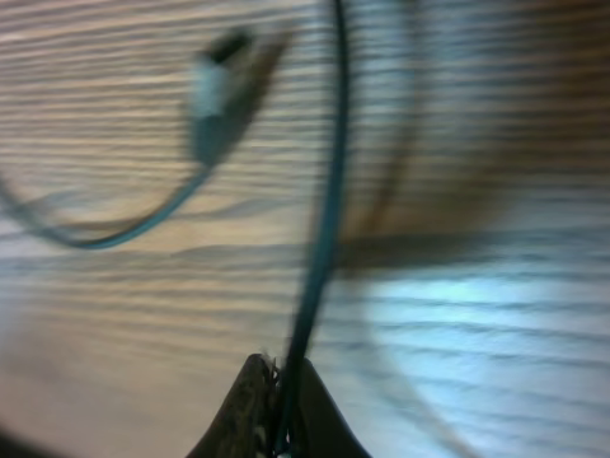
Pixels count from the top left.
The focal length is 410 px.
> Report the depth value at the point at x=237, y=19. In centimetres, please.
8.8
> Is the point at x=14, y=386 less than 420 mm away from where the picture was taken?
yep
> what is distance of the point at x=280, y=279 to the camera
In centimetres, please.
11.9
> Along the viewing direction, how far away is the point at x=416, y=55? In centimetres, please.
7.9
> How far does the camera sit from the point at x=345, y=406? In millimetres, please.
137
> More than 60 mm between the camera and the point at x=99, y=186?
yep
